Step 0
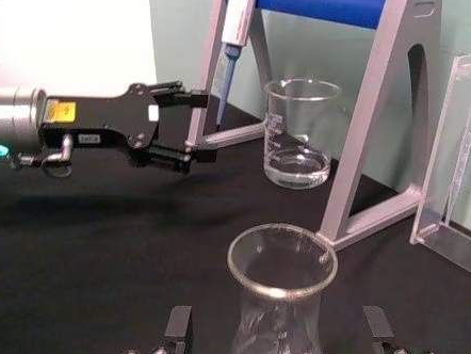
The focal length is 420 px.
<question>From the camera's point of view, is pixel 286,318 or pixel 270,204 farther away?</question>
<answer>pixel 270,204</answer>
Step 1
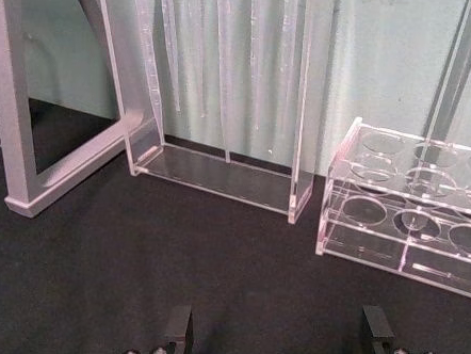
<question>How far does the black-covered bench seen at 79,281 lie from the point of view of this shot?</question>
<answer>approximately 27.2 centimeters</answer>
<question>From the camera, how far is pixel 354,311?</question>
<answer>approximately 24.8 centimeters</answer>
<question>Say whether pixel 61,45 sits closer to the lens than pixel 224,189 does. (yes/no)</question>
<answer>no</answer>
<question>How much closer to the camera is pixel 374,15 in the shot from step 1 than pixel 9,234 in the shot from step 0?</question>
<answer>14.9 centimeters</answer>
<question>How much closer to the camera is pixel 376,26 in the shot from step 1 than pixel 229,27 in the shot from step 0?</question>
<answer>20.4 centimeters</answer>
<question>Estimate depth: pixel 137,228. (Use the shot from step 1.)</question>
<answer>approximately 31.3 centimeters</answer>
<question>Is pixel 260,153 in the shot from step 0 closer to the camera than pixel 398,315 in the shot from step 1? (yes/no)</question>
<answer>no</answer>
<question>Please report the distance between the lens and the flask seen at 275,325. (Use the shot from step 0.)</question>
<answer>approximately 16.8 centimeters</answer>
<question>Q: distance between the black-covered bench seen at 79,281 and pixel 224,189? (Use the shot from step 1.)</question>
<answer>approximately 13.1 centimeters</answer>
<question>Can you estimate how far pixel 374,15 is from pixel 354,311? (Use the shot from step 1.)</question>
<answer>approximately 19.6 centimeters</answer>
